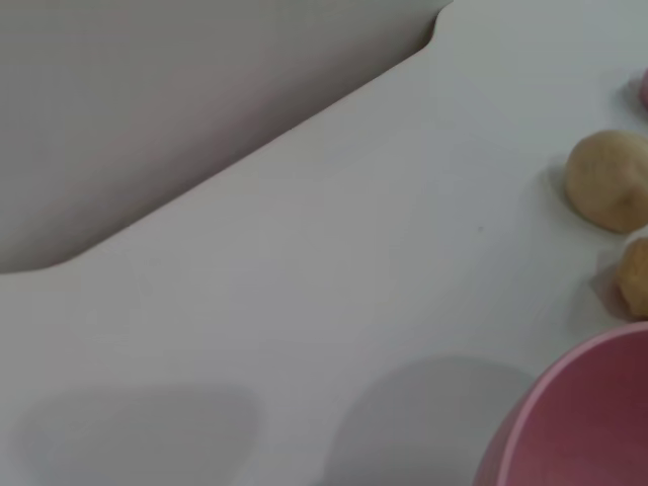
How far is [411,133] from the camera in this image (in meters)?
0.429

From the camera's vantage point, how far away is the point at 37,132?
305 mm

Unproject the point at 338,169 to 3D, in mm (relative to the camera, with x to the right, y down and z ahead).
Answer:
(14, -50, 403)

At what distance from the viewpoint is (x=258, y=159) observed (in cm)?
40.2

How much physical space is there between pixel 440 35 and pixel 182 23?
0.802 feet

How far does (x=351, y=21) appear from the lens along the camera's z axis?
433 millimetres

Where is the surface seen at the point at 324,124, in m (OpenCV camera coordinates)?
(0.005, -0.084, 0.427)

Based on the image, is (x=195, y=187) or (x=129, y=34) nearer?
(x=129, y=34)

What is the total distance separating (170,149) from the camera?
381 millimetres

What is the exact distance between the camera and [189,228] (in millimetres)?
365

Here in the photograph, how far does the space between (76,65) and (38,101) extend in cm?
2.5

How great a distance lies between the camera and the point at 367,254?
366mm

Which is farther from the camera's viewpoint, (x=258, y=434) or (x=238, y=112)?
(x=238, y=112)

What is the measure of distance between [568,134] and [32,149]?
34.7 centimetres

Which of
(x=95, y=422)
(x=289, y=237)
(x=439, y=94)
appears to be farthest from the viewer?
(x=439, y=94)

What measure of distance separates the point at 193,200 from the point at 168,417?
135 mm

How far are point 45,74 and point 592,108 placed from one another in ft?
1.222

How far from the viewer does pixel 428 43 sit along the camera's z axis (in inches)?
19.27

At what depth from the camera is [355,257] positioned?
36.4cm

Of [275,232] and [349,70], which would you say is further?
[349,70]

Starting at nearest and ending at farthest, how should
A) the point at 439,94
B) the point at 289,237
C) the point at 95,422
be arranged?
1. the point at 95,422
2. the point at 289,237
3. the point at 439,94

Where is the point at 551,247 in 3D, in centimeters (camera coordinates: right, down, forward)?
(14.4, 0.1, 38.1)

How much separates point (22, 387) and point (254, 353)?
112 millimetres
